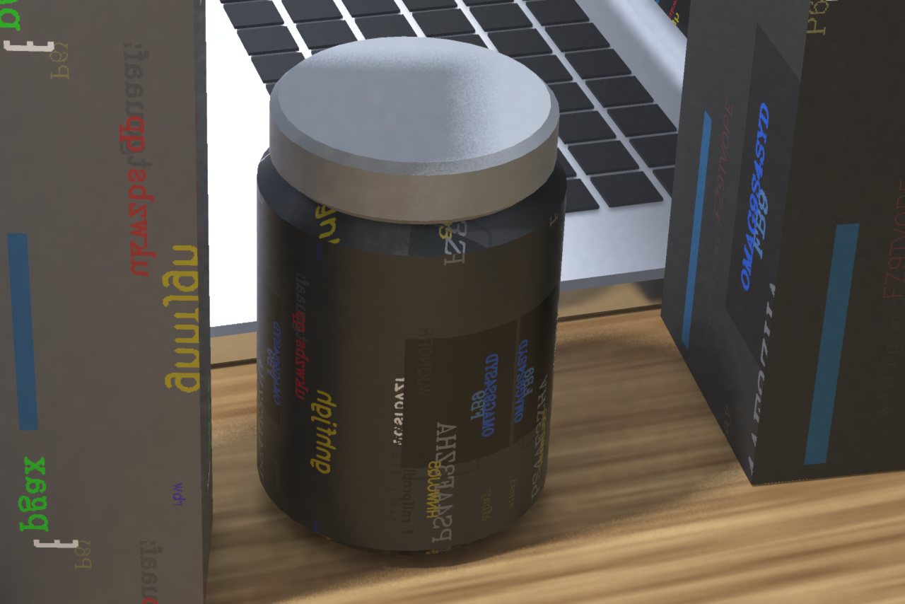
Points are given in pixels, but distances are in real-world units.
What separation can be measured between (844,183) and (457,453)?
10.7 centimetres

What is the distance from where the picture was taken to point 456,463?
575 millimetres

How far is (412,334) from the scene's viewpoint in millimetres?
554

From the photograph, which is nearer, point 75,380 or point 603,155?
point 75,380

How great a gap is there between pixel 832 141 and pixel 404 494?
4.92 inches

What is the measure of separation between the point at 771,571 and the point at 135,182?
0.600 feet

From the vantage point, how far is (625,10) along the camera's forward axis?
0.82 metres

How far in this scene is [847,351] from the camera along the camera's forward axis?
0.61 meters

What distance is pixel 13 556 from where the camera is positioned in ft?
1.83

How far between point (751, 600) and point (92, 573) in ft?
0.49

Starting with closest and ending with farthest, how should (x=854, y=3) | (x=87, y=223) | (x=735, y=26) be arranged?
(x=87, y=223), (x=854, y=3), (x=735, y=26)

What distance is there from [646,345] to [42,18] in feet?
0.77

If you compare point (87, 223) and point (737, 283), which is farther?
point (737, 283)

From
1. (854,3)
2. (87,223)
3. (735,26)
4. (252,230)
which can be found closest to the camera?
(87,223)

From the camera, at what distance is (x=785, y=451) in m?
0.62

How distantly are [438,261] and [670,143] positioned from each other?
0.21m

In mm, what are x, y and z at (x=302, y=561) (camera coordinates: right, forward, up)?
(-35, 590, -60)

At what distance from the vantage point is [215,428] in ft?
2.08

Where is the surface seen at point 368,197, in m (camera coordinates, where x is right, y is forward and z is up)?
(-0.018, 0.541, 0.022)

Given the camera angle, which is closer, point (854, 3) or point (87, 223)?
point (87, 223)

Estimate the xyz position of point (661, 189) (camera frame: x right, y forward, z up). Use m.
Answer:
(0.059, 0.721, 0.032)

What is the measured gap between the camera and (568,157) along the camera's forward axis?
0.74 meters

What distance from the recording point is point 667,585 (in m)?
0.59
